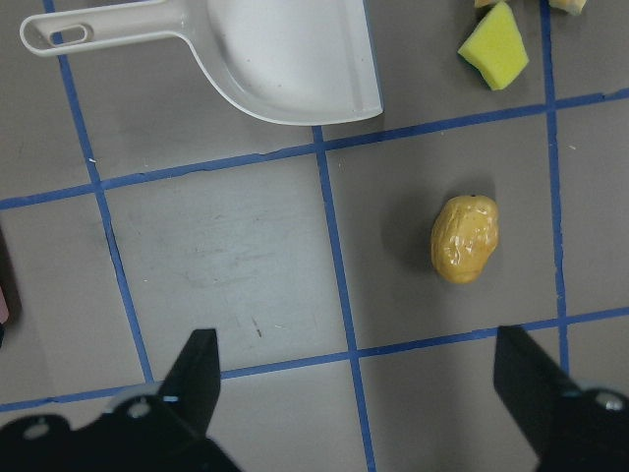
farther of the spot at column 201, row 370 and the spot at column 159, row 173	the spot at column 159, row 173
camera-to-golden-brown potato @ column 465, row 237 distance	44.2 cm
d(the cream-white dustpan @ column 285, row 59, the golden-brown potato @ column 465, row 237)	24.6 cm
range to the spot at column 192, row 104	46.6 cm
depth reading for the cream-white dustpan @ column 285, row 59	44.1 cm
the spot at column 500, row 203 z distance from camera	48.6 cm
camera-to-spot at column 257, row 74 distance	44.3 cm
